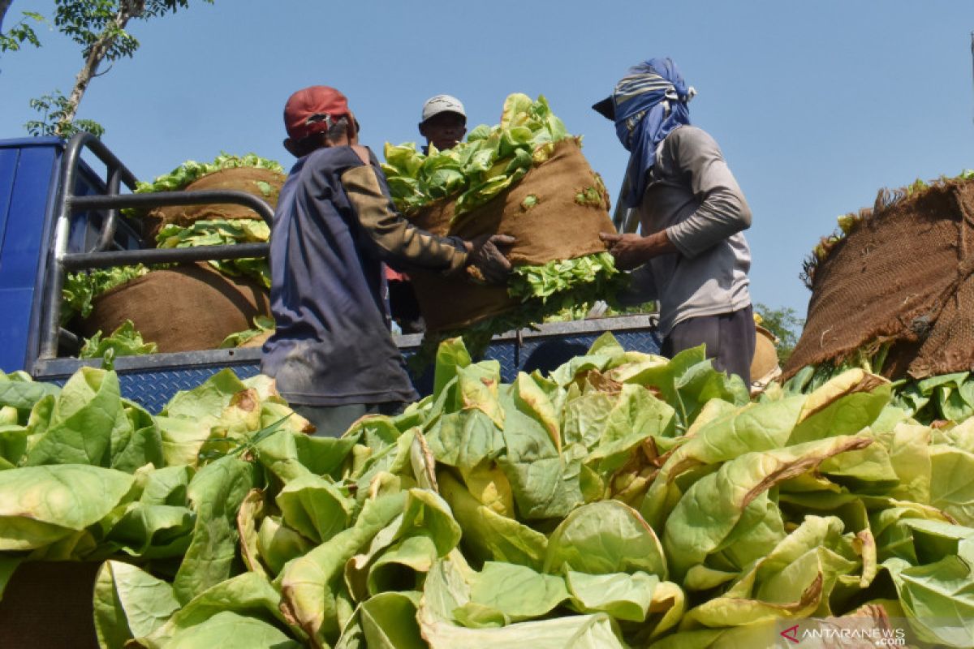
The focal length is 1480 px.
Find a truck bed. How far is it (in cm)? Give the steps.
Pixel: (243, 363)
Edges: (38, 377), (657, 333)
Size in pixels = √((657 − 38)² + (377 − 333)²) = 621 px
Real size ≈ 189.9 cm
Distance from the camera = focal length × real size ÷ size in pixels = 1480 × 189.9 ÷ 621 = 452.6 cm
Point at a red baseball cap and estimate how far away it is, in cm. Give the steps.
Pixel: (313, 111)
Edges: (284, 126), (344, 96)
Size in pixels = √((344 − 284)² + (126 − 96)²) = 67 px
Real size ≈ 19.1 cm
Distance from the camera = focal length × real size ÷ size in pixels = 1480 × 19.1 ÷ 67 = 421.9 cm
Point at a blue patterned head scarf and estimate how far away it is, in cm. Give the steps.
Pixel: (648, 117)
Edges: (629, 206), (661, 58)
Size in pixels = √((661 − 629)² + (206 − 58)²) = 151 px
Real size ≈ 45.0 cm
Distance from the camera = focal length × real size ÷ size in pixels = 1480 × 45.0 ÷ 151 = 441.1 cm
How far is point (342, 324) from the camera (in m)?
4.004
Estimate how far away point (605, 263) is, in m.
4.235
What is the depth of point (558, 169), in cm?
425.3
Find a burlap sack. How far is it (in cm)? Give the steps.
Pixel: (520, 223)
Edges: (420, 307), (596, 176)
Size in pixels = √((596 − 420)² + (307 − 176)²) = 219 px
Real size ≈ 62.7 cm
Distance from the camera = focal length × real size ÷ size in pixels = 1480 × 62.7 ÷ 219 = 423.7 cm
